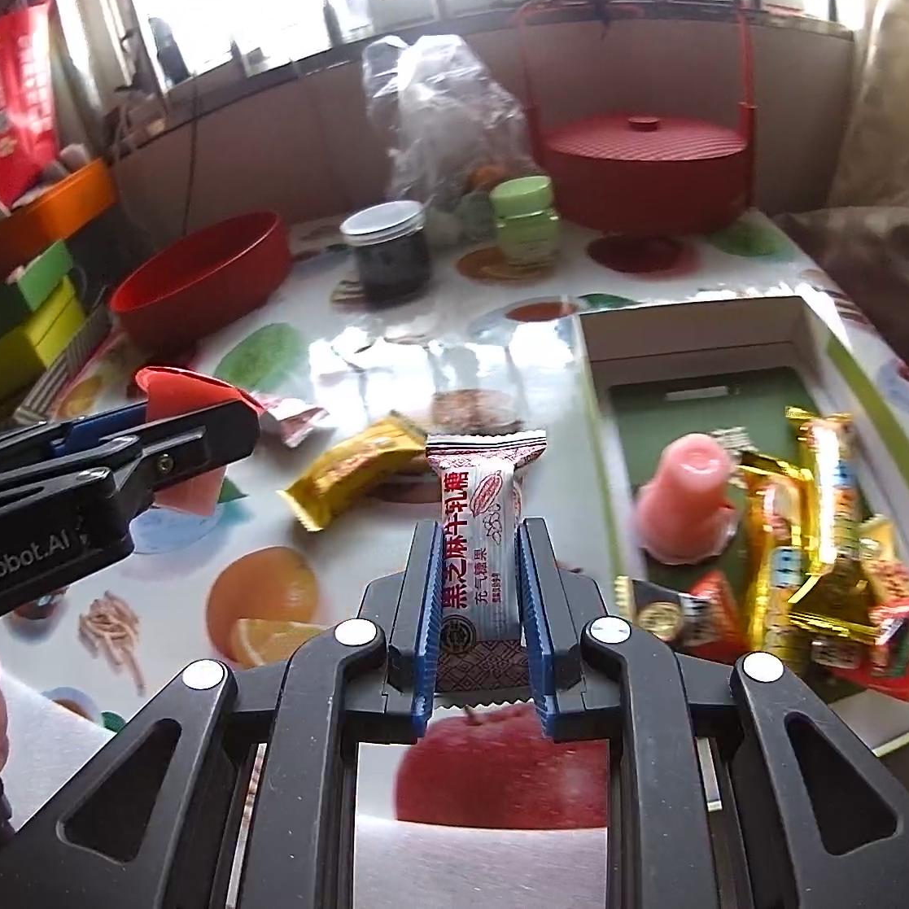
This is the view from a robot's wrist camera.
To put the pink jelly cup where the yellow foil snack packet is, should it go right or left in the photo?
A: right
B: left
B
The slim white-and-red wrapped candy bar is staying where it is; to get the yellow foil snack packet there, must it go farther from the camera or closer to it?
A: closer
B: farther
A
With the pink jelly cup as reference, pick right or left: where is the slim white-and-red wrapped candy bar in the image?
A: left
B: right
A
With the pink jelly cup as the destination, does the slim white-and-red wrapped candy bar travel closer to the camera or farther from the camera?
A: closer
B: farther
B
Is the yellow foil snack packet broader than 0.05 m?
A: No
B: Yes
A
